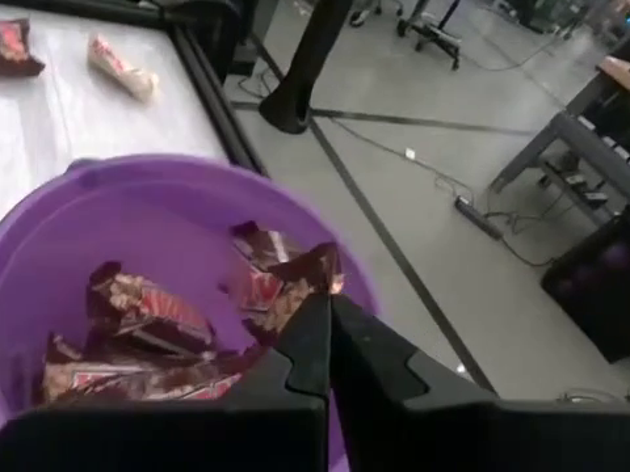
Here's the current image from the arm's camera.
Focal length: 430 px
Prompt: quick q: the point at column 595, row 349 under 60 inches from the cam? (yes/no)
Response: no

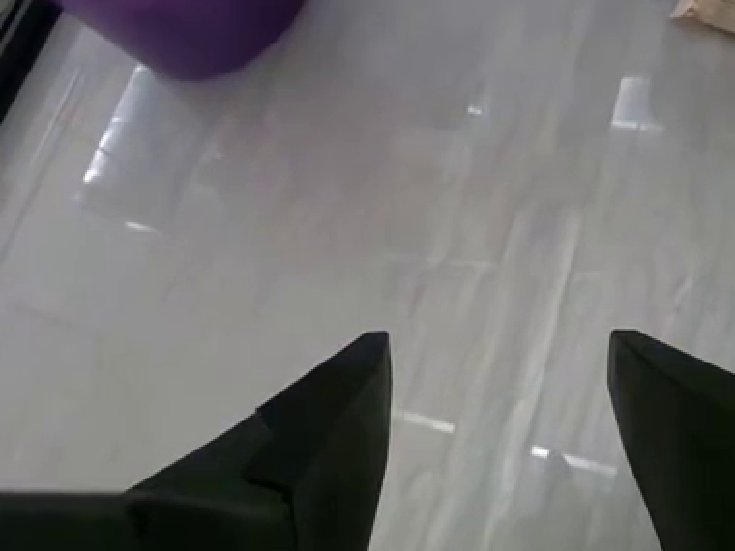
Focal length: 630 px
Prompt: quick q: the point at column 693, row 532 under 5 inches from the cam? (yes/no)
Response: yes

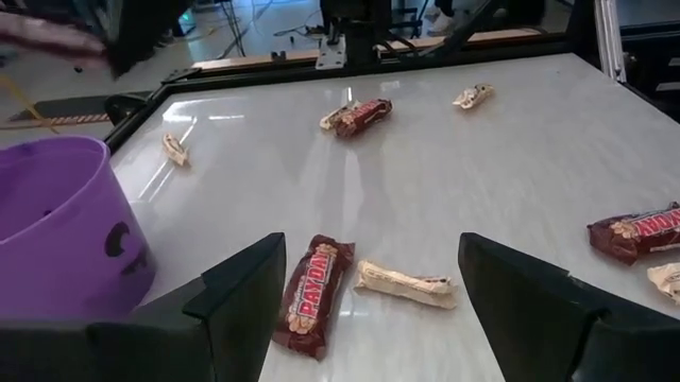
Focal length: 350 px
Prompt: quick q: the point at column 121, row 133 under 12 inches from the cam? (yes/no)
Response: no

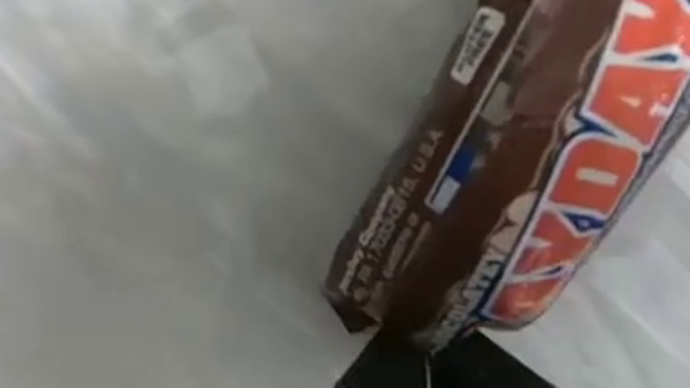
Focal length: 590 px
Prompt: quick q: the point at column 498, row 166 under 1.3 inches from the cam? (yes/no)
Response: no

